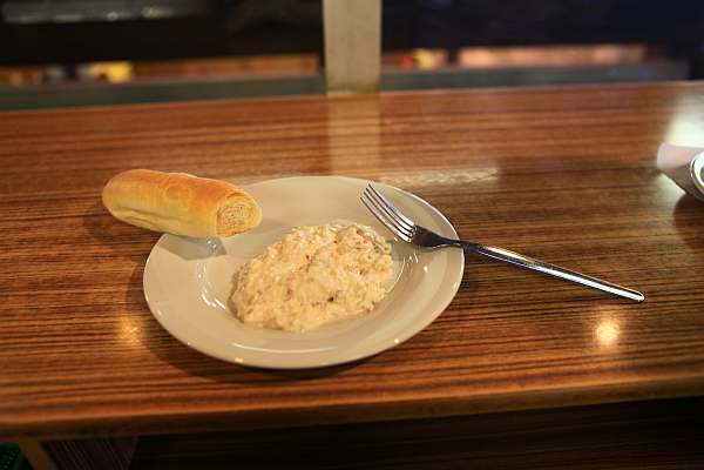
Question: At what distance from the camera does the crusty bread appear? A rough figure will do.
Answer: Roughly 60 centimeters.

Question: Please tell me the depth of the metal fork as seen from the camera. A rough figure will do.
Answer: Around 59 centimeters.

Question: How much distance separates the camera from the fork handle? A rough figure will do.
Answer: Depth: 59 centimeters.

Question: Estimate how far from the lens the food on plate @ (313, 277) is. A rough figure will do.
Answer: 56 centimeters, roughly.

